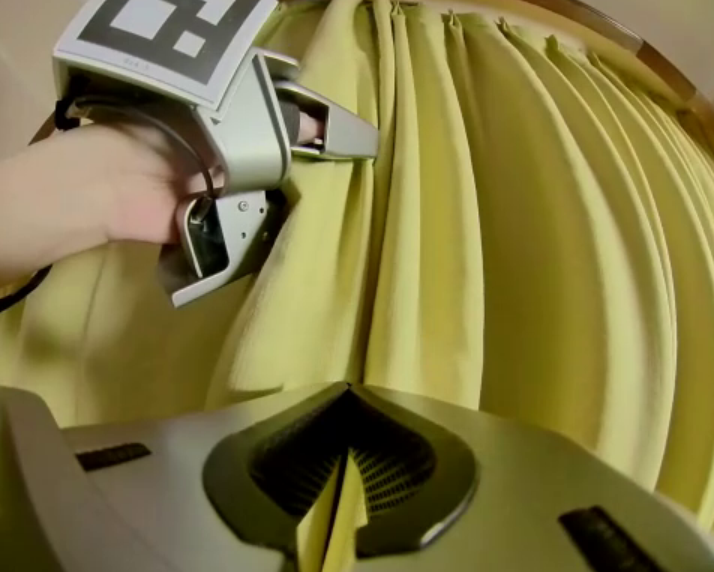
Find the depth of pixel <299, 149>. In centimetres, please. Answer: 10.9 cm
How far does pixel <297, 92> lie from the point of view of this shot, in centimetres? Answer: 9.4 cm
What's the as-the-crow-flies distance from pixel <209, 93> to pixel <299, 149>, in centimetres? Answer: 5.4 cm
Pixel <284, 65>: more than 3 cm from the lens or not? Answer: Yes
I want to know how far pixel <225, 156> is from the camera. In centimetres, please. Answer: 8.0 cm
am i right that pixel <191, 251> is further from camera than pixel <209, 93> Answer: Yes
